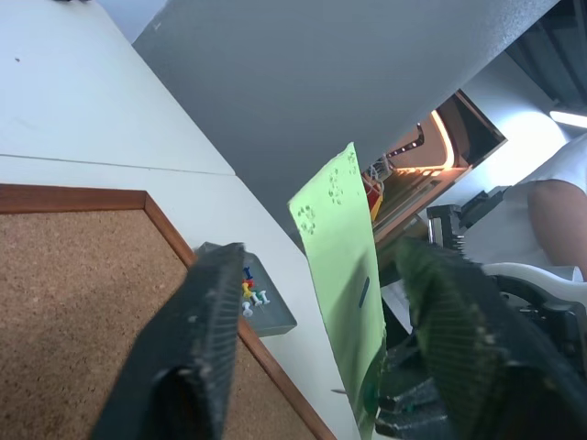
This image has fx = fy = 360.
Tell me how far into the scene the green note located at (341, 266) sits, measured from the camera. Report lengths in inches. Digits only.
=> 3.8
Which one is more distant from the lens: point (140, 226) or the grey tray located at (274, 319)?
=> grey tray located at (274, 319)
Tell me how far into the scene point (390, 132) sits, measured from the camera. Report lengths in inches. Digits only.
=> 33.9
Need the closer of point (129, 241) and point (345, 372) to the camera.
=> point (345, 372)
